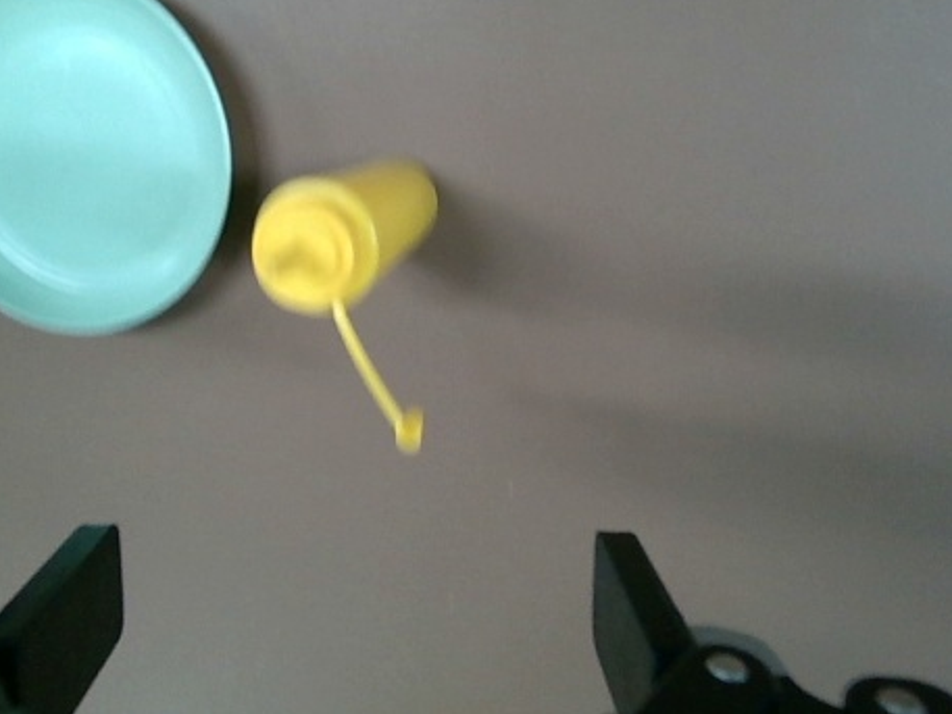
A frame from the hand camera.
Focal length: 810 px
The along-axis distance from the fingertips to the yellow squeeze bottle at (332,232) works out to 0.124 m.
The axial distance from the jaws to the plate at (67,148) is 0.300 m.
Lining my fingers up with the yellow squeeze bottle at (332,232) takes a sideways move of 0.018 m to the left.
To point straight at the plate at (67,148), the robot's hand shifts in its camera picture up.
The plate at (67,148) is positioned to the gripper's left.
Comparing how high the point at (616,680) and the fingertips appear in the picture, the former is lower.
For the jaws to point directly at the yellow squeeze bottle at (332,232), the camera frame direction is up.
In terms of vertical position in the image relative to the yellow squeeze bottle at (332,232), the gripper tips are further down.
